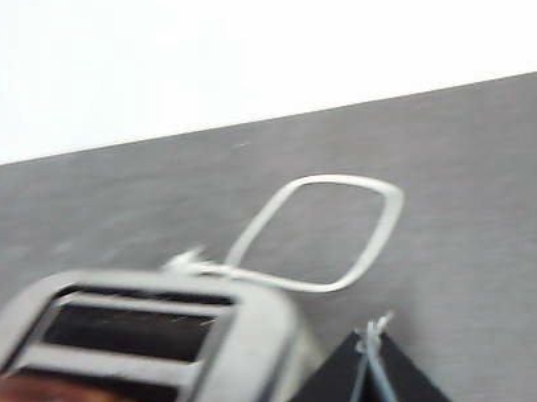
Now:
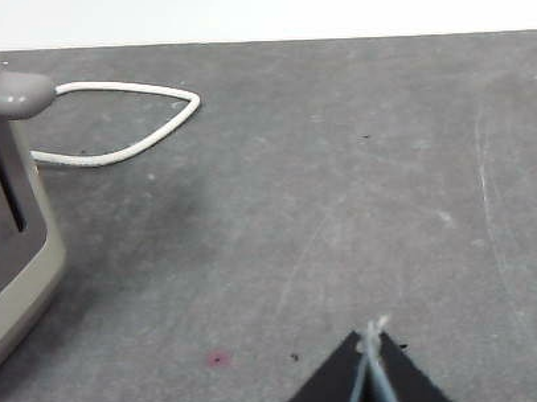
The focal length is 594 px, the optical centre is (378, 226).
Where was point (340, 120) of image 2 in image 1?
[520, 217]
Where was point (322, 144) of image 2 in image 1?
[507, 252]
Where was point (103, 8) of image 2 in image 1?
[308, 82]
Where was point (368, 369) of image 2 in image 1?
on the gripper
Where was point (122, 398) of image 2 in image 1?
out of view
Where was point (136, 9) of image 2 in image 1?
[334, 80]
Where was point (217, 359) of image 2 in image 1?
out of view
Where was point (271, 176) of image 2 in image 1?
[473, 296]
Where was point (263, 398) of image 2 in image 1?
out of view
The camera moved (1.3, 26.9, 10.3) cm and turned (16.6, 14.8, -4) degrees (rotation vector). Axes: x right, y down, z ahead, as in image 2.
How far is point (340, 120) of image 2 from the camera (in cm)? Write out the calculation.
In image 1: (520, 217)
Lens distortion: small
Without the rotation = (520, 217) rotated by (-16.6, -14.8, 4) degrees = (360, 397)
Parallax in y = 397 − 120 = 277 px
Pixels from centre = 397 − 226 = 171 px
Depth = (focal length × move down − pixels from centre × move ahead) / parallax = (594 × 26.9 − 171 × 10.3) / 277 = (15978.6 − 1761.3) / 277 = 14217.3 / 277 = 51.3 cm
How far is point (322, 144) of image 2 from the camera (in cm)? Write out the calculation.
In image 1: (507, 252)
Lens distortion: small
Without the rotation = (507, 252) rotated by (-16.6, -14.8, 4) degrees = (345, 434)
Parallax in y = 434 − 144 = 290 px
Pixels from centre = 434 − 226 = 208 px
Depth = (focal length × move down − pixels from centre × move ahead) / parallax = (594 × 26.9 − 208 × 10.3) / 290 = (15978.6 − 2142.4) / 290 = 13836.2 / 290 = 47.7 cm
